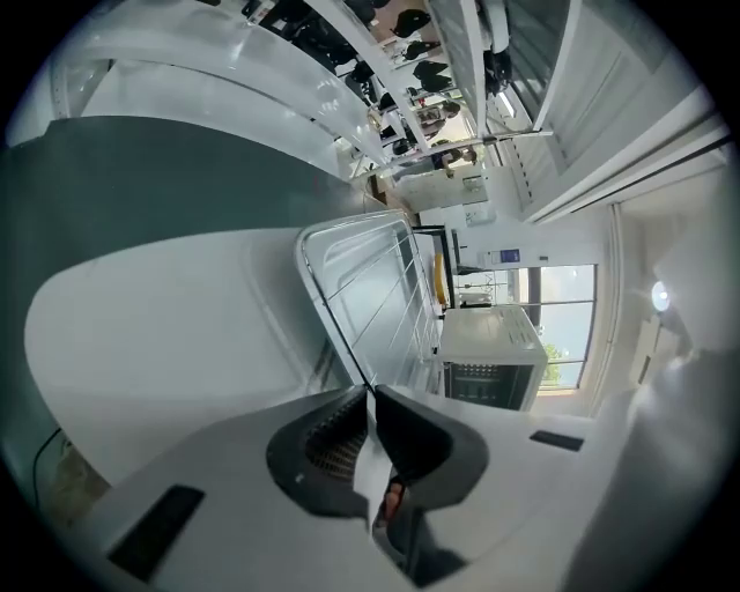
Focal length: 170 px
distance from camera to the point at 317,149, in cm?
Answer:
around 122.5 cm
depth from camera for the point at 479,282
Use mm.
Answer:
around 3759 mm
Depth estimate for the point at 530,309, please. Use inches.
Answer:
around 131.5 in
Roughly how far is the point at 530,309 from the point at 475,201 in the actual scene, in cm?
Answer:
around 285.5 cm
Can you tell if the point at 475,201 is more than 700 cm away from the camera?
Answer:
no
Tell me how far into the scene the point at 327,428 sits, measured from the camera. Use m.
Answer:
around 0.065 m
